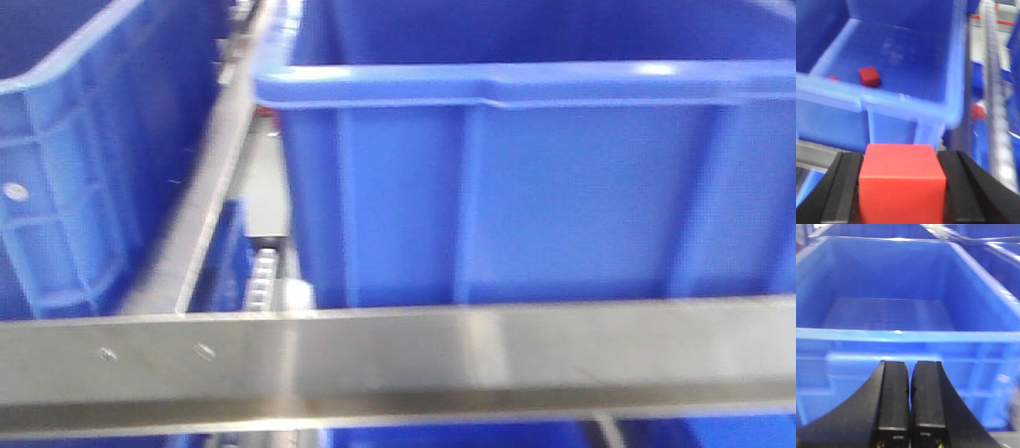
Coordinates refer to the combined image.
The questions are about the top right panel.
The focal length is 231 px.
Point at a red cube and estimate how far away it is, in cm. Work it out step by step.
Location: (901, 184)
Opposite edges: (858, 183), (946, 183)
Size in pixels = 946 - 858 = 88 px
Real size: about 3.4 cm
Distance from the camera = focal length * real size / size in pixels = 231 * 3.4 / 88 = 8.9 cm
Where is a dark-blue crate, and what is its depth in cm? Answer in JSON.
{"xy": [946, 109], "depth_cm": 26.8}
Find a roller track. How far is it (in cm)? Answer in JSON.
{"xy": [995, 94], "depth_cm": 56.7}
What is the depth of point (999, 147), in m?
0.455
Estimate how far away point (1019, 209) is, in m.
0.066
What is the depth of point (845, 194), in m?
0.083
